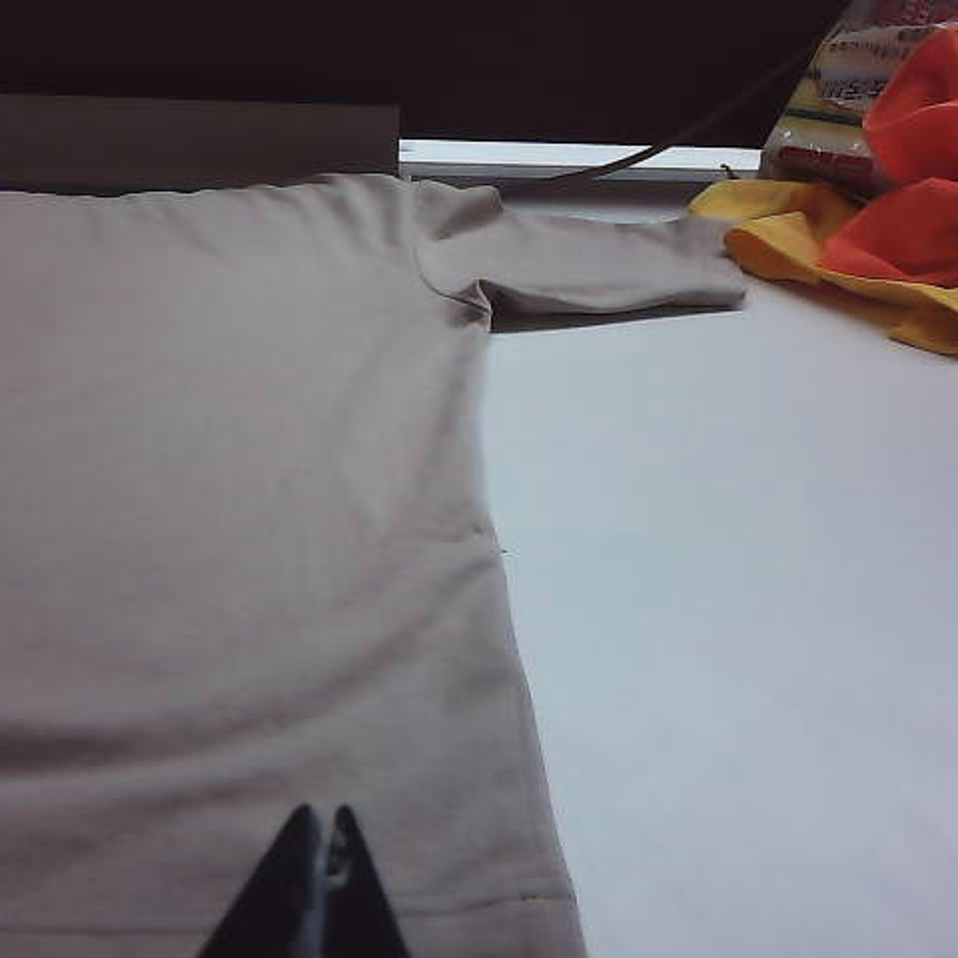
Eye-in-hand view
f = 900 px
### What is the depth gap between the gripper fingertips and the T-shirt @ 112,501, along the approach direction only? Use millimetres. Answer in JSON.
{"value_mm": 243}

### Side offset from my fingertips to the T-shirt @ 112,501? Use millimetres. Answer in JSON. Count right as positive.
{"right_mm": -113}

